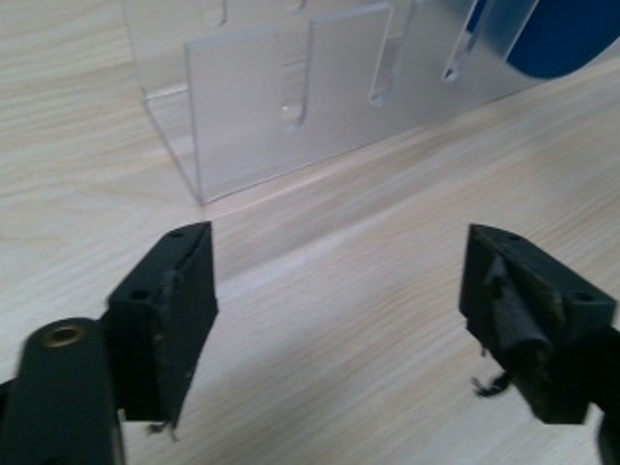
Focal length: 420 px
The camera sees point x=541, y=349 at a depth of 3 in.
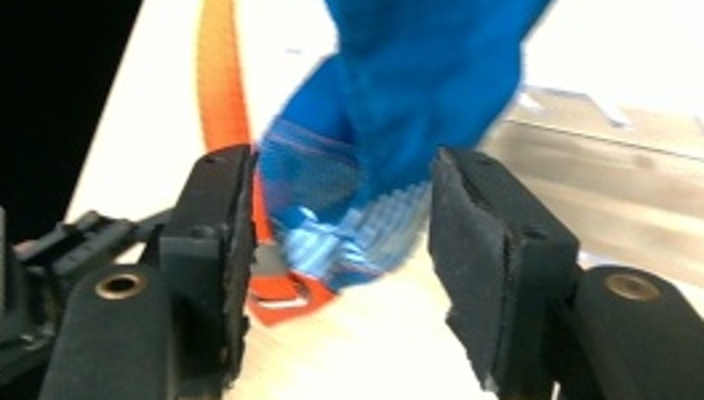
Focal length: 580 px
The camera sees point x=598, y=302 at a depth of 3 in.
